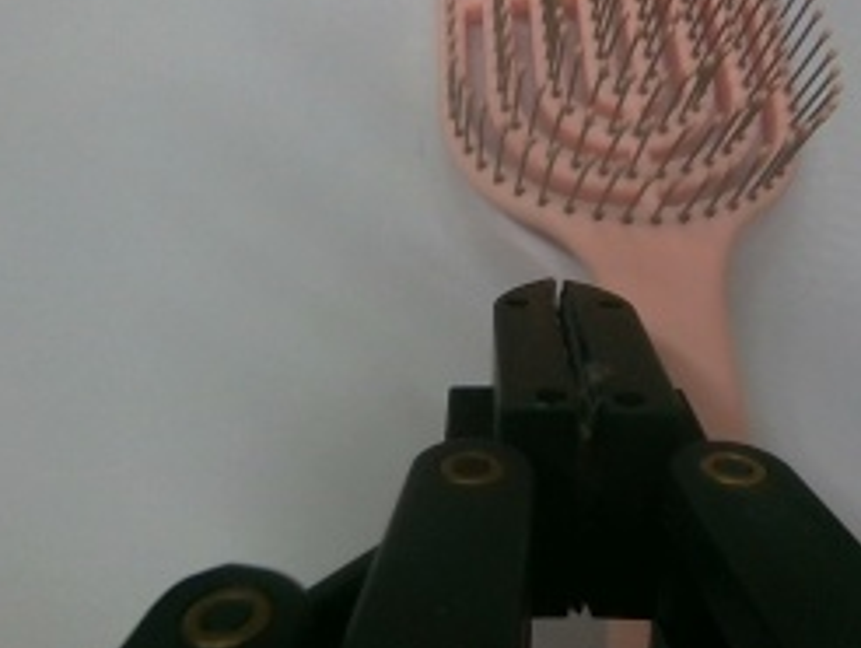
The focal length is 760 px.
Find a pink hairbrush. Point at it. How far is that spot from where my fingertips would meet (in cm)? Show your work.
Where the fingertips would meet: at (541, 352), depth ≈ 11.2 cm
Pink hairbrush: at (638, 68), depth ≈ 14.5 cm
Forward = object depth − fingertip depth = 14.5 − 11.2 = 3.3 cm
Right of the fingertips ≈ 2.1 cm
Down from the fingertips ≈ -5.2 cm
Distance = √(forward² + right² + down²) = √(3.3² + 2.1² + (-5.2)²) = 6.5 cm
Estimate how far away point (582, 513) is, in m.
0.077
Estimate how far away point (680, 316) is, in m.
0.112
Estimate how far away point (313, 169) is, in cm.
15.4
